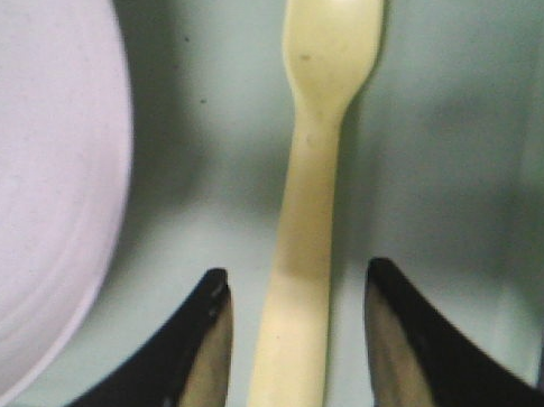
Operator: To center the gripper on the plate at pixel (35, 128), go left or right? Tell me briefly.
Robot: Left, I think.
Operator: Say how far the tool tip is from the fork. Tell me briefly.
Robot: roughly 7.5cm
Operator: How much approach distance remains between the fingertips and the plate at pixel (35, 128)? Tell me briefly.
Robot: Close to 5.0cm.
